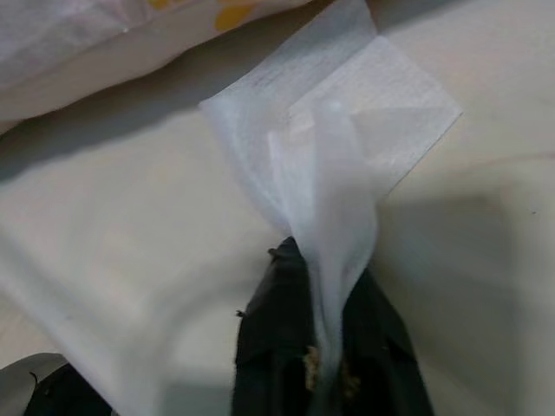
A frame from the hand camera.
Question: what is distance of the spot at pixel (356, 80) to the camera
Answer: It's about 11.6 centimeters away.

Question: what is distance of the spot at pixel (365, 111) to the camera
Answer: It's about 11.0 centimeters away.

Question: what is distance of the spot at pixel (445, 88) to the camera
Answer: It's about 10.3 centimeters away.

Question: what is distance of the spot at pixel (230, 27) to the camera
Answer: It's about 11.5 centimeters away.

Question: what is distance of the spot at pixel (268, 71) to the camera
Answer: It's about 11.7 centimeters away.

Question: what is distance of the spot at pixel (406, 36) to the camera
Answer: It's about 11.4 centimeters away.

